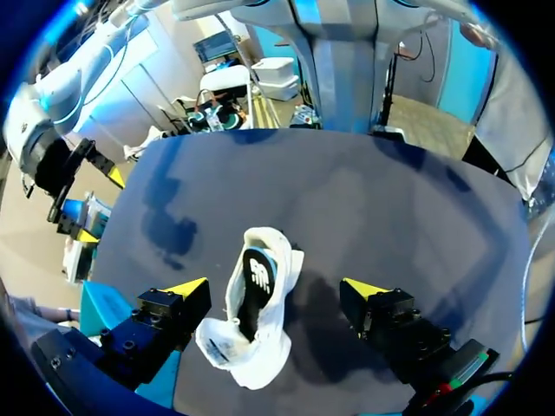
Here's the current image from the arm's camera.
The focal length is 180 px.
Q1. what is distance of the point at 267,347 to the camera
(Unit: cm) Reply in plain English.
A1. Relative to the camera, the point at 267,347 sits at a depth of 19.8 centimeters.

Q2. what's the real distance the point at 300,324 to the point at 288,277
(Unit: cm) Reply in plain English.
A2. Taking depth into account, the point at 300,324 and the point at 288,277 are 9.7 centimeters apart.

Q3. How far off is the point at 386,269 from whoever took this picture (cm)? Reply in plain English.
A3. The depth of the point at 386,269 is 27.8 centimeters.

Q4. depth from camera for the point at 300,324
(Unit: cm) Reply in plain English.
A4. The point at 300,324 sits 27.7 centimeters from the camera.

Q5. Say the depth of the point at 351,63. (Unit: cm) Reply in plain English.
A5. The point at 351,63 has a depth from the camera of 42.7 centimeters.

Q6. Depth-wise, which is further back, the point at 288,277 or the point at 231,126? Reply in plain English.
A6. Ranking the point at 288,277 and the point at 231,126 by depth, the farther comes out as the point at 231,126.

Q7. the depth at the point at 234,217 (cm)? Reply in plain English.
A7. The point at 234,217 sits 40.3 centimeters from the camera.

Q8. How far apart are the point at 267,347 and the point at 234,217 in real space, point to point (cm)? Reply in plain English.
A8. The Euclidean distance from the point at 267,347 to the point at 234,217 measures 27.8 centimeters.

